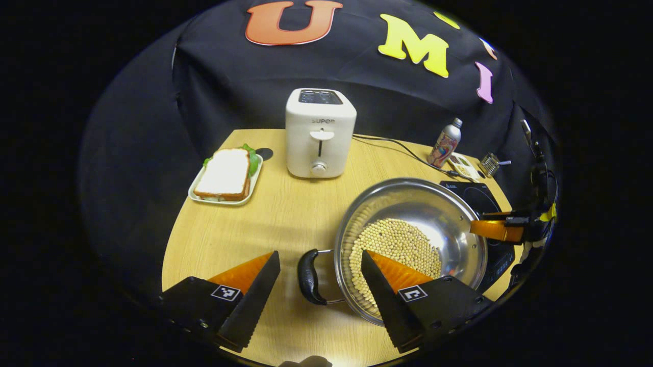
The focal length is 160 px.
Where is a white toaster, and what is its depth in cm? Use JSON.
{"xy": [320, 111], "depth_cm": 22.8}
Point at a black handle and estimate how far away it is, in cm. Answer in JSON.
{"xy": [309, 288], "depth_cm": 15.2}
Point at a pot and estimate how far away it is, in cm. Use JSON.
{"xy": [413, 200], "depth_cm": 26.7}
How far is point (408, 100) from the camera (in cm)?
46.9
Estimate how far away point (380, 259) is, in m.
0.120
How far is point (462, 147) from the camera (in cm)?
61.5
